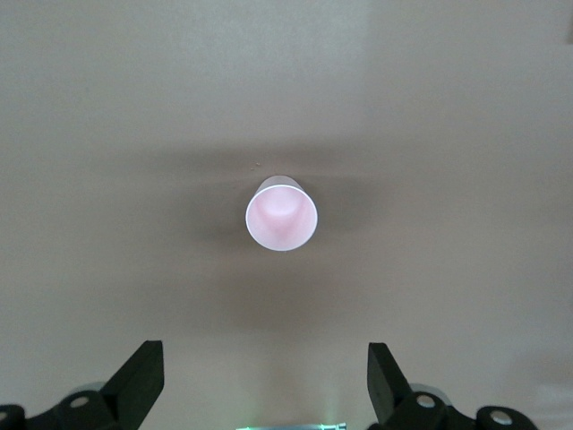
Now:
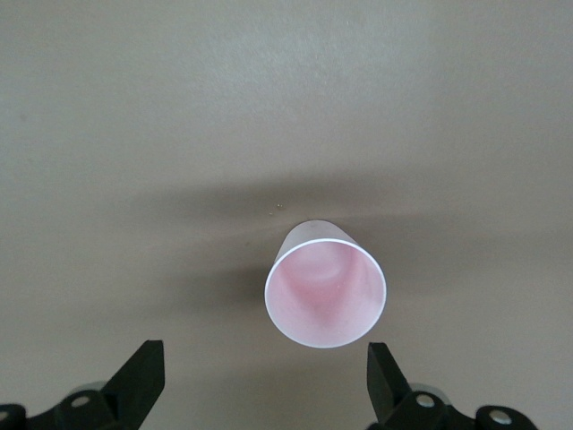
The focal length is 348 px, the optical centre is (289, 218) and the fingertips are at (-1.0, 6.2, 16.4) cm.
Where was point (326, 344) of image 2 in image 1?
[282, 248]
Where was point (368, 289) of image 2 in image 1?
[309, 219]
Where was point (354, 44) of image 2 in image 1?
[310, 38]
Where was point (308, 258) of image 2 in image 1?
[273, 199]
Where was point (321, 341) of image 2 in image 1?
[280, 247]
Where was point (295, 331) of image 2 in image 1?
[263, 240]
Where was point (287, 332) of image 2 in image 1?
[259, 240]
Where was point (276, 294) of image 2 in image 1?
[253, 218]
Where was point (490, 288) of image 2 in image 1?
[395, 229]
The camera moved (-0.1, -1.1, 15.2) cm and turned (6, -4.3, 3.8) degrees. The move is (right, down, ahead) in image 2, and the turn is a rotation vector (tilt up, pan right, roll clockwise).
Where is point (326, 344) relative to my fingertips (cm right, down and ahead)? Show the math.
Match in image 1: (282, 248)
Lens distortion: small
Without the rotation = (282, 248) rotated by (-6, 4.3, -3.8) degrees = (311, 285)
Disparity in y = 285 - 344 = -59 px
Pixels from centre = 285 - 218 = 67 px
Depth = (focal length * move down - pixels from centre * move ahead) / disparity = (348 * (-1.1) - 67 * 15.2) / (-59) = (-382.8 - 1018.4) / (-59) = -1401.2 / (-59) = 23.7 cm
Right of the camera = (x - centre x) * depth / focal length = (326 - 289) * 23.7 / 348 = 2.5 cm
Down from the camera = (y - centre y) * depth / focal length = (344 - 218) * 23.7 / 348 = 8.6 cm
Offset = (right, down, depth) - fingertips = (2.5, 8.6, 23.7) - (-1.0, 6.2, 16.4) = (3.5, 2.4, 7.3) cm
Between the fingers? no
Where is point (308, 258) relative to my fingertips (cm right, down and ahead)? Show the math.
Match in image 1: (273, 199)
Lens distortion: small
Without the rotation = (273, 199) rotated by (-6, 4.3, -3.8) degrees = (299, 236)
Disparity in y = 236 - 258 = -22 px
Pixels from centre = 236 - 218 = 18 px
Depth = (focal length * move down - pixels from centre * move ahead) / disparity = (348 * (-1.1) - 18 * 15.2) / (-22) = (-382.8 - 273.6) / (-22) = -656.4 / (-22) = 29.8 cm
Right of the camera = (x - centre x) * depth / focal length = (308 - 289) * 29.8 / 348 = 1.6 cm
Down from the camera = (y - centre y) * depth / focal length = (258 - 218) * 29.8 / 348 = 3.4 cm
Offset = (right, down, depth) - fingertips = (1.6, 3.4, 29.8) - (-1.0, 6.2, 16.4) = (2.6, -2.8, 13.4) cm
Between the fingers? no
